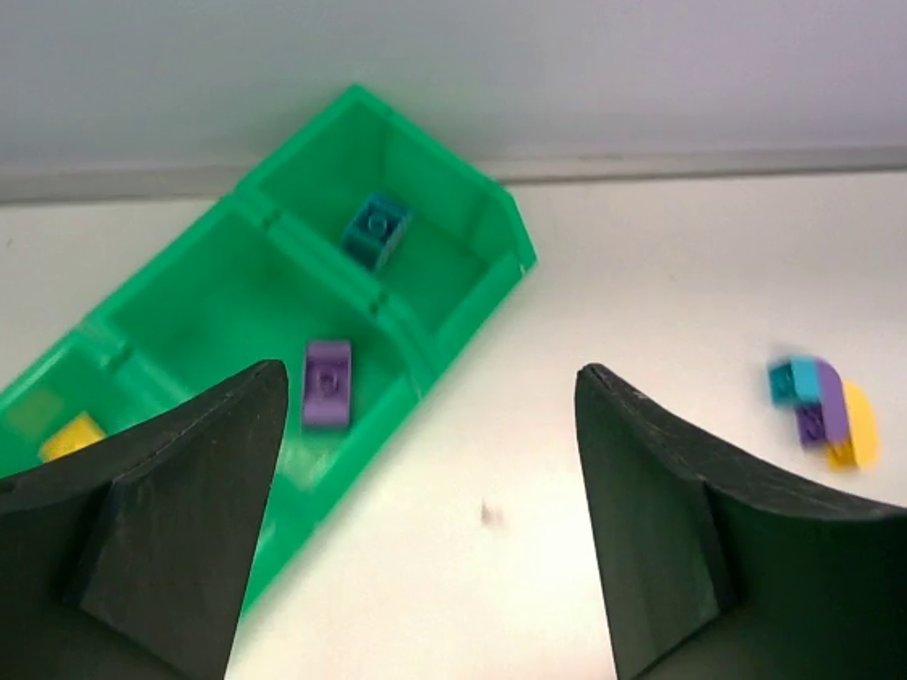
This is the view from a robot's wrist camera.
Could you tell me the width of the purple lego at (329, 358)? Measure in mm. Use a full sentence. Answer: Measured across, the purple lego at (329, 358) comes to 31 mm.
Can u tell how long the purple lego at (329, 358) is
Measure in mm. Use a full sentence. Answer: The estimate for the length of the purple lego at (329, 358) is 59 mm.
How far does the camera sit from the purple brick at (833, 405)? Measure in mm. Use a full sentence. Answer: The camera sees the purple brick at (833, 405) at a depth of 453 mm.
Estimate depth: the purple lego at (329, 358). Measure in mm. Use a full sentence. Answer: The camera sees the purple lego at (329, 358) at a depth of 427 mm.
